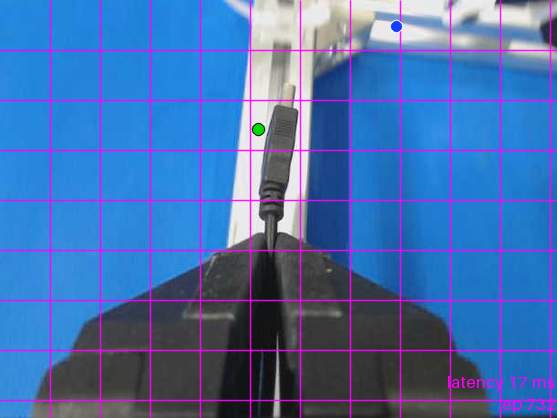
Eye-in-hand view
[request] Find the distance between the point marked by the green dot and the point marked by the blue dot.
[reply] 10.1 centimeters
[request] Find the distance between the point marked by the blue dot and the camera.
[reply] 29.3 centimeters
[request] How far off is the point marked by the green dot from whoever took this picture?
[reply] 24.2 centimeters
